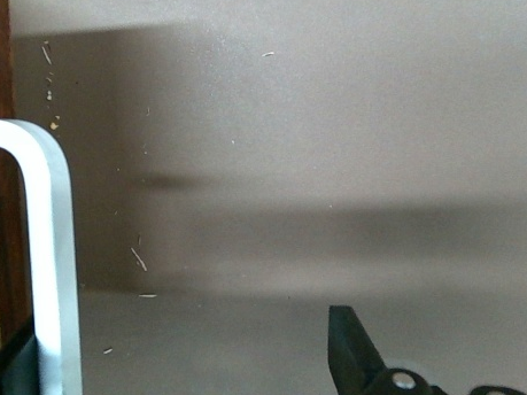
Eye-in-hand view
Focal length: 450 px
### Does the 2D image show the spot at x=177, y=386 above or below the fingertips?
Below

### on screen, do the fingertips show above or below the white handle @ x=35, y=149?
Below

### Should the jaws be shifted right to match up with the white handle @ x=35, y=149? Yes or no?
No

